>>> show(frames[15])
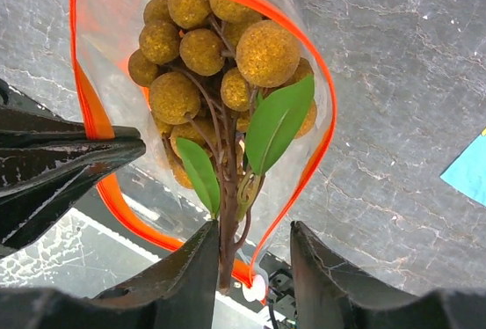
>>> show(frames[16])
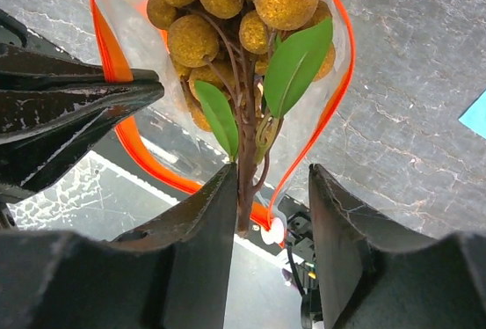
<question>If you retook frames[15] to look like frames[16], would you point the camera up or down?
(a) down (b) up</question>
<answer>(a) down</answer>
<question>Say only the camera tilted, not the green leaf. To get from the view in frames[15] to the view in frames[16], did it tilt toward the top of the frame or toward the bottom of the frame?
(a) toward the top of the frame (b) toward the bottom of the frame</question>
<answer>(b) toward the bottom of the frame</answer>
